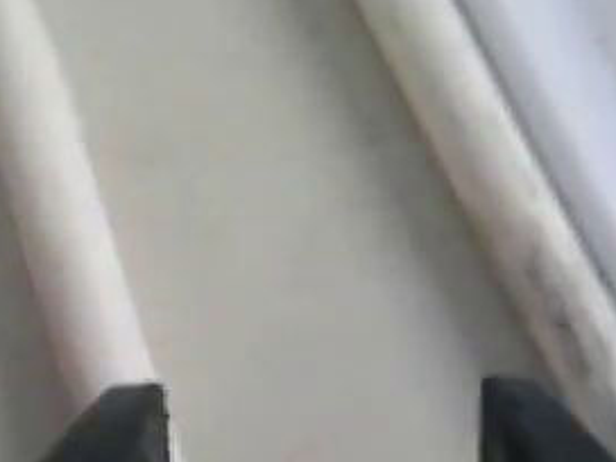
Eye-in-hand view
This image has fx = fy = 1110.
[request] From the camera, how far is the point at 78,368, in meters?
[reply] It's roughly 0.179 meters from the lens.
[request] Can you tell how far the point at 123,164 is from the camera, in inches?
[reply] About 7.3 inches.
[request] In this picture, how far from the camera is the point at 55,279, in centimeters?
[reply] About 18.2 centimeters.
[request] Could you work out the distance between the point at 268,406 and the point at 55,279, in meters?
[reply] Straight line: 0.040 meters.
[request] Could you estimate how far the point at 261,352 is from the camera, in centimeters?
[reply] Roughly 18.2 centimeters from the viewpoint.
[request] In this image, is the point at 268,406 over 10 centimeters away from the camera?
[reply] Yes
